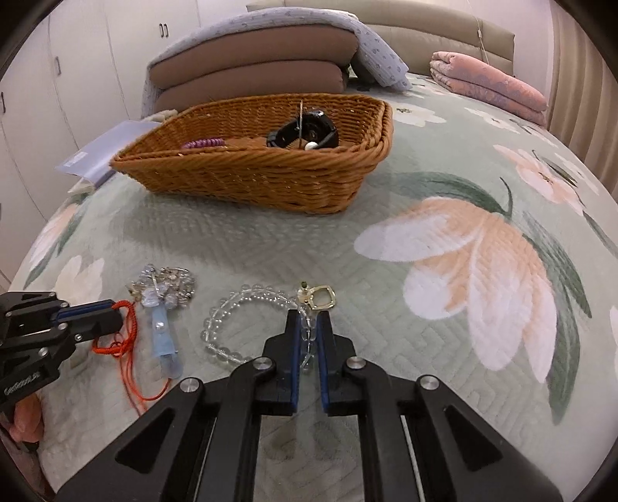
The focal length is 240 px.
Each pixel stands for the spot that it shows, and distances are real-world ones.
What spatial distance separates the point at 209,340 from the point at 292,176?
0.359 ft

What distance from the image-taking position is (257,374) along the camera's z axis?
0.239ft

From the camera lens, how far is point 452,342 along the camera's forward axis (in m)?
0.109

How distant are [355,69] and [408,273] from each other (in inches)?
28.28

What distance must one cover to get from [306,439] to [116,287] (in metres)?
0.182

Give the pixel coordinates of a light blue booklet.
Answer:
[101,151]

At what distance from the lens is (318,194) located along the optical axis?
0.155m

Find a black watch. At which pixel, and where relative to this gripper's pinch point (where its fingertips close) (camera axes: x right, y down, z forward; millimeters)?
[305, 133], offset (-4, -156, 79)

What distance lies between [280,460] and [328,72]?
0.690 m

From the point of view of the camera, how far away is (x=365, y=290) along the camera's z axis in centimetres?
13.6

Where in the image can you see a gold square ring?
(319,297)

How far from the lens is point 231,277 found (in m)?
0.150

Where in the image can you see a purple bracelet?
[203,144]

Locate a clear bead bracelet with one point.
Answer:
[230, 306]

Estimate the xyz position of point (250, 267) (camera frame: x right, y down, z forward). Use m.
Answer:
(-0.038, 0.006, 0.154)

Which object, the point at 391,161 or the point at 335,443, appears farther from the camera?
the point at 391,161

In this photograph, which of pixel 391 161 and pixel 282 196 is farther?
pixel 391 161

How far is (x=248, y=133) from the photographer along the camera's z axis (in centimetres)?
28.5

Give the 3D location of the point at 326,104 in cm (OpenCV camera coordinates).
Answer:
(2.2, -18.4, 24.2)

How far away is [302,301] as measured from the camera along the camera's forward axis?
0.134m

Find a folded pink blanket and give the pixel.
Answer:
(491,85)

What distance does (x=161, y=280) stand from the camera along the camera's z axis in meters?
0.144

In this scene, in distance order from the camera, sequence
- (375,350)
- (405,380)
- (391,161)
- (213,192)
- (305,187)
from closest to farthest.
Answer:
(405,380), (375,350), (305,187), (213,192), (391,161)
